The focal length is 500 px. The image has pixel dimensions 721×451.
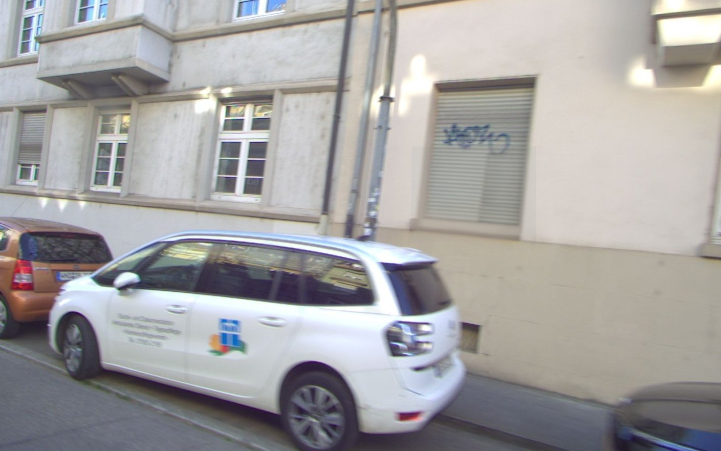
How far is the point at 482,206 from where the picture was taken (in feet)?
25.9

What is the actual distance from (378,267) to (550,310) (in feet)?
11.6

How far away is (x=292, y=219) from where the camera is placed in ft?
27.8

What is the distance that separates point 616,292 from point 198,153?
24.4 ft

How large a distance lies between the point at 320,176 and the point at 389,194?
4.22 feet

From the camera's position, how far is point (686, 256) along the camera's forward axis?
604 centimetres

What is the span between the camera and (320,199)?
8378 mm

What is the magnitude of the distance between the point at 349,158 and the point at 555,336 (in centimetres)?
393

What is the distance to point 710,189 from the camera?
6013 mm

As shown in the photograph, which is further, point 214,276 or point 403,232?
point 403,232

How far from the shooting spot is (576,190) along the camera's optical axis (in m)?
6.65

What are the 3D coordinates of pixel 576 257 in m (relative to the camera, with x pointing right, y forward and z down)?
(2.70, 6.51, 0.39)

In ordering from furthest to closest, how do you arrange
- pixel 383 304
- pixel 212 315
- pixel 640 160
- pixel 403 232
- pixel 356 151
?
pixel 356 151 → pixel 403 232 → pixel 640 160 → pixel 212 315 → pixel 383 304

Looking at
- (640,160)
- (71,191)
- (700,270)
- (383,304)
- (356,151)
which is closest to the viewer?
(383,304)

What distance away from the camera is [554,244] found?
21.9 feet

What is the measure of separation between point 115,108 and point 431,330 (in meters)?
10.1

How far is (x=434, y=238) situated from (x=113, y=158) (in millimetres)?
7856

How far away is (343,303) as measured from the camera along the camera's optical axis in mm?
3977

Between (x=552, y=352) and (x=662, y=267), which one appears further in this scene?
(x=552, y=352)

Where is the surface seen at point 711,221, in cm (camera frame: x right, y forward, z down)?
(394, 597, -3)

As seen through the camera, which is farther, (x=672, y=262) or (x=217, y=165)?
(x=217, y=165)

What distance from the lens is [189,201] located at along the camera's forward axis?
9.71m

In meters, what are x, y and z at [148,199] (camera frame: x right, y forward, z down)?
(-4.41, 10.26, -0.51)
